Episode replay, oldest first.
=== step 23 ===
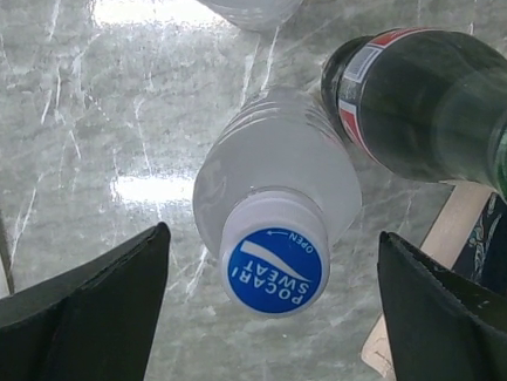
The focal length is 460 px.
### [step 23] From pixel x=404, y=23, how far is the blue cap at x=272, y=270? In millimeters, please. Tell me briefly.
Estimated: 236 millimetres.

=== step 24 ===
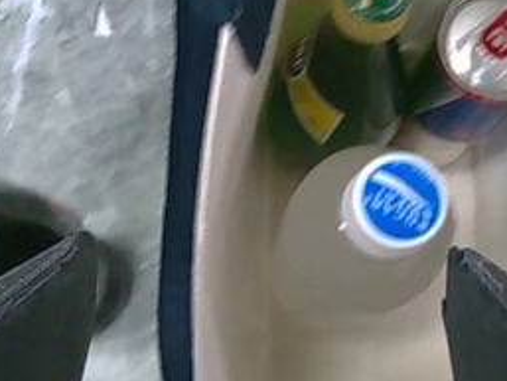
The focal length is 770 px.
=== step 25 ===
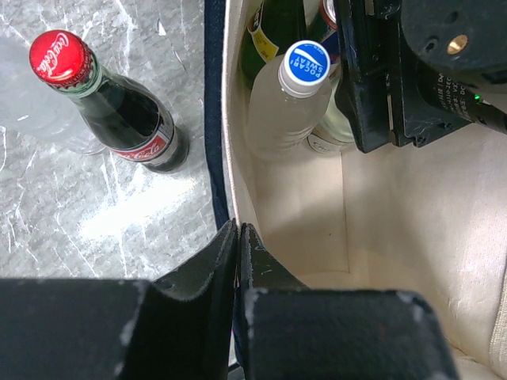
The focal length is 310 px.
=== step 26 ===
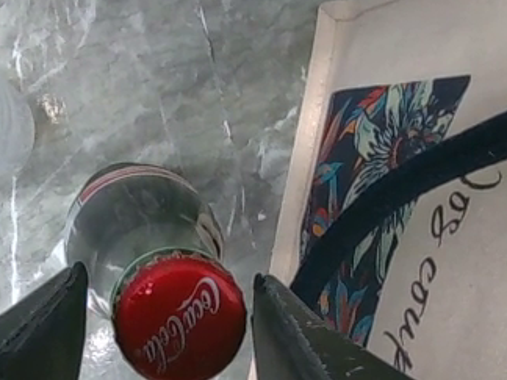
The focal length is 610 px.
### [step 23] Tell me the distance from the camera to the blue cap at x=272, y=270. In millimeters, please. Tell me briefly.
Roughly 119 millimetres from the viewpoint.

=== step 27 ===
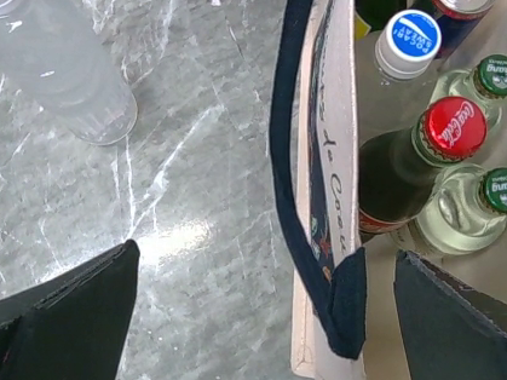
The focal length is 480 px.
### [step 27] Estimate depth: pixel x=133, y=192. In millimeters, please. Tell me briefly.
437 millimetres from the camera.

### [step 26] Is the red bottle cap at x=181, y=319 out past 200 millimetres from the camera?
no

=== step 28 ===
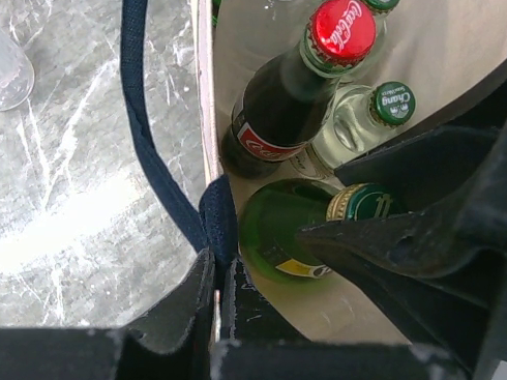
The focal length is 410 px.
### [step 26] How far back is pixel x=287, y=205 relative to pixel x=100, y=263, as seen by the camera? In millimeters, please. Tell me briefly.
Estimated 209 millimetres.

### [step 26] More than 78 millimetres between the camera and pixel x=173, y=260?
yes

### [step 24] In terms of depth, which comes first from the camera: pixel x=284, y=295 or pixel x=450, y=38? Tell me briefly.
Pixel x=450, y=38 is nearer the lens.

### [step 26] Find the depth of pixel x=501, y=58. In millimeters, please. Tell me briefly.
Its depth is about 212 millimetres.

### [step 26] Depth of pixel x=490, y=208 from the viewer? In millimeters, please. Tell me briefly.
184 millimetres, roughly.

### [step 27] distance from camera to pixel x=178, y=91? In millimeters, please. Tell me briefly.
Roughly 457 millimetres.

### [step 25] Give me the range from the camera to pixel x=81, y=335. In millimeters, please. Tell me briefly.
I'd estimate 30 millimetres.

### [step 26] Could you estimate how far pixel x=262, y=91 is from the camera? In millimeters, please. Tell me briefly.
About 373 millimetres.

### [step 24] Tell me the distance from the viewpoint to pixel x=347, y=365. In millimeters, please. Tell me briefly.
420 millimetres.

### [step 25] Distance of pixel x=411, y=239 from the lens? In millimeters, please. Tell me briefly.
Maybe 270 millimetres.

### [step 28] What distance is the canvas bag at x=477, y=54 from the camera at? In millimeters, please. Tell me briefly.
244 millimetres or so.

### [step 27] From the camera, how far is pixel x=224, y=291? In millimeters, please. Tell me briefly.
It's about 420 millimetres away.

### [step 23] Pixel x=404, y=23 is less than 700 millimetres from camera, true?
yes

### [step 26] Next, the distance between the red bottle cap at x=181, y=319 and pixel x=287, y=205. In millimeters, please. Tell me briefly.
Estimated: 260 millimetres.

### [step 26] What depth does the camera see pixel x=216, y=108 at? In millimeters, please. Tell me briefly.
367 millimetres, roughly.

